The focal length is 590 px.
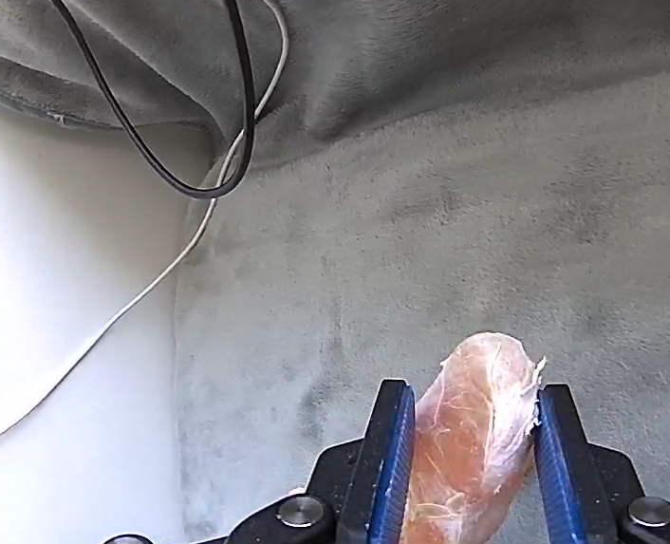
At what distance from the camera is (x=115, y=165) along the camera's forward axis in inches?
14.54

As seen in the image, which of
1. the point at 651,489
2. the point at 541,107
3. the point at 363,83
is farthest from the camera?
the point at 363,83

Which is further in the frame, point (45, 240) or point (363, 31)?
point (45, 240)

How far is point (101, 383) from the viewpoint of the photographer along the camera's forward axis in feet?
1.18

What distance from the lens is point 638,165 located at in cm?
17.4

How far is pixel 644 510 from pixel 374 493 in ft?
0.14

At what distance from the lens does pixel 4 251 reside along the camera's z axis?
0.32 m

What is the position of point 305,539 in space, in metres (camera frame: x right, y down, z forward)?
(-0.006, 0.038, 0.079)

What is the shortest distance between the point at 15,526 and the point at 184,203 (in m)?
0.25

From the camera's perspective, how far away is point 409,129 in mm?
253

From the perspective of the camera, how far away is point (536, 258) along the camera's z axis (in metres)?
0.20

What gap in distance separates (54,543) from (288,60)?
0.33 meters

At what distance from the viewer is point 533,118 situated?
0.21 metres

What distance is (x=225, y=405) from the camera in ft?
1.13

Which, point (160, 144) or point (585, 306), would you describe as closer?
point (585, 306)

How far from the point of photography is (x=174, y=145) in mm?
398

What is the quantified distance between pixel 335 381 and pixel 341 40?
0.15 meters

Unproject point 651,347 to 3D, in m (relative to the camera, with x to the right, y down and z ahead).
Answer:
(0.100, 0.025, 0.167)

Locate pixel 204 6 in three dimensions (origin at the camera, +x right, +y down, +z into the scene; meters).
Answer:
(-0.061, -0.112, 0.230)

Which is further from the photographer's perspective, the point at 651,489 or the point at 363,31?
the point at 363,31

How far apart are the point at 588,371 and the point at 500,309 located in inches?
1.66

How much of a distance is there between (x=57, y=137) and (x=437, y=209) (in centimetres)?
25.5

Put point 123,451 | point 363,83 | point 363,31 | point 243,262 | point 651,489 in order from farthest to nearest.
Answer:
1. point 123,451
2. point 243,262
3. point 363,83
4. point 363,31
5. point 651,489
